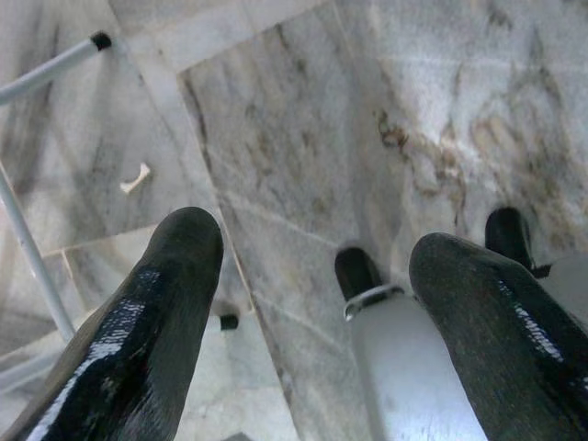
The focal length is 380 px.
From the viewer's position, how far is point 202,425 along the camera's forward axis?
2.310 ft

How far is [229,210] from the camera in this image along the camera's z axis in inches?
26.84

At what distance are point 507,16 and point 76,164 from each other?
812mm

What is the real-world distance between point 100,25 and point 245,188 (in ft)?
1.306

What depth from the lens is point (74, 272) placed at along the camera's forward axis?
0.714m

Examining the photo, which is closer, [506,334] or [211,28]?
[506,334]

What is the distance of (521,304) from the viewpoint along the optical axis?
63mm

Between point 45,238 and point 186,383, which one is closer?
point 186,383

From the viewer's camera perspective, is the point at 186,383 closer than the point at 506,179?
Yes

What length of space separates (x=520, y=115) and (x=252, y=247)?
0.518 meters

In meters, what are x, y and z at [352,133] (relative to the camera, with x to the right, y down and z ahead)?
(0.096, -0.150, 0.660)

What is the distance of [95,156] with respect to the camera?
69.9 centimetres

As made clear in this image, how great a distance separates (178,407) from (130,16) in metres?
0.777

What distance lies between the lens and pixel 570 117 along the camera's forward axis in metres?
0.636

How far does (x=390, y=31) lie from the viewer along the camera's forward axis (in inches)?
25.59

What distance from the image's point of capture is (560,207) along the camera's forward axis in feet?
2.097

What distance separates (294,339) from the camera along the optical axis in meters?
0.686

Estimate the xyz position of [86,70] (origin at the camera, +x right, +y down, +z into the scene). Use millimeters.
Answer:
(-386, -274, 687)

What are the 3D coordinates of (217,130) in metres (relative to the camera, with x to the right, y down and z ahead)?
(-0.144, -0.161, 0.676)

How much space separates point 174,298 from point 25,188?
82.1 centimetres

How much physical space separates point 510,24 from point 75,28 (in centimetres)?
76.7
